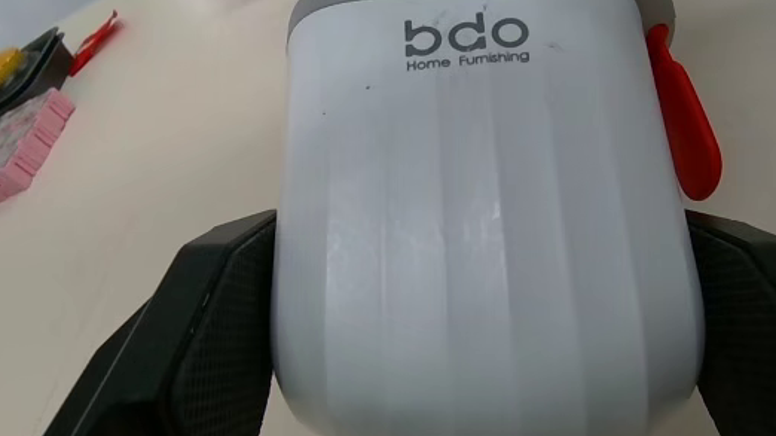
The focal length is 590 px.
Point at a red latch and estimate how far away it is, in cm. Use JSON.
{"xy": [686, 122], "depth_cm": 10.8}
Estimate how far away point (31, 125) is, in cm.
41.3
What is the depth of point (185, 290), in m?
0.07
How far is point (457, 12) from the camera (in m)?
0.09
